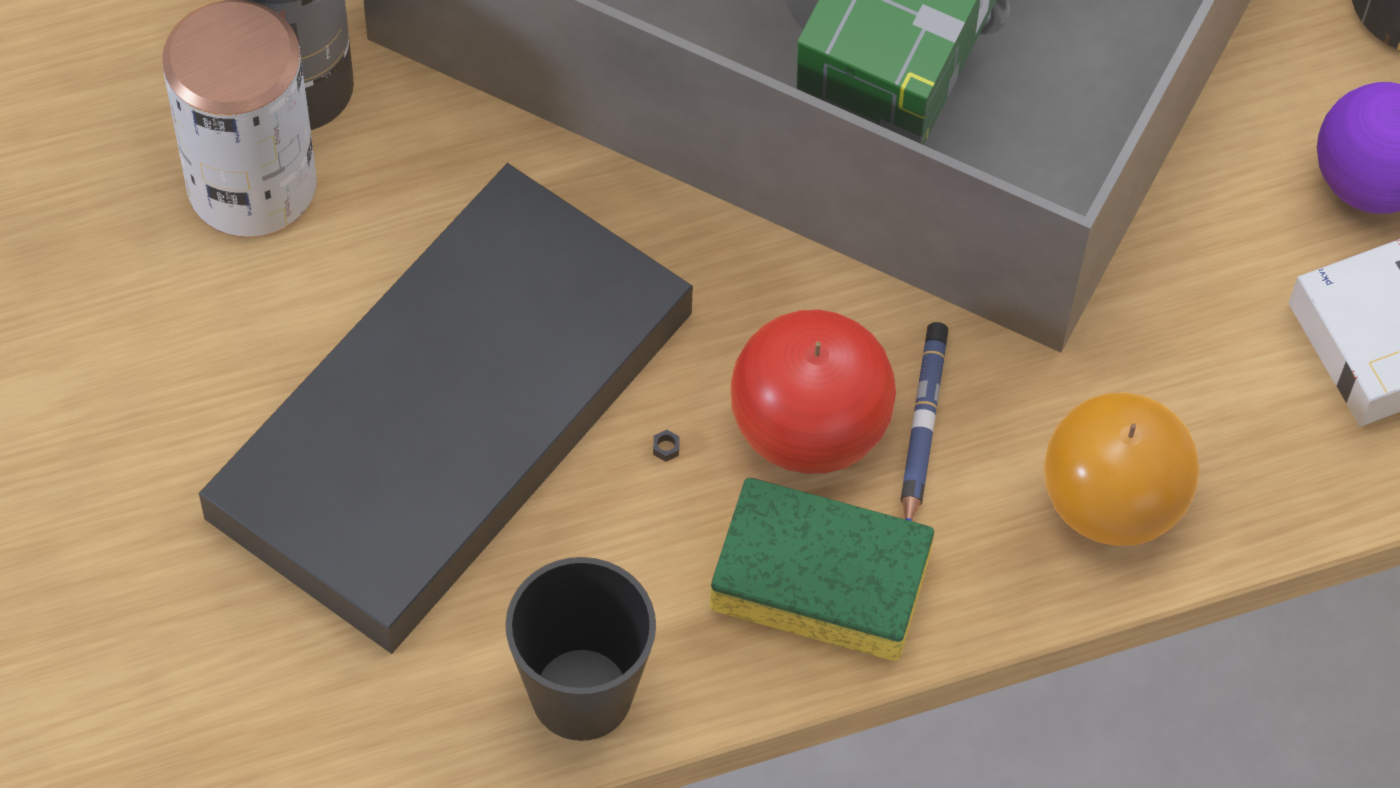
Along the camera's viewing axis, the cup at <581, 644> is 5.5ft out.
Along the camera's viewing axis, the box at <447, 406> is 5.6ft out.
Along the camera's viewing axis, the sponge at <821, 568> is 5.5ft out.
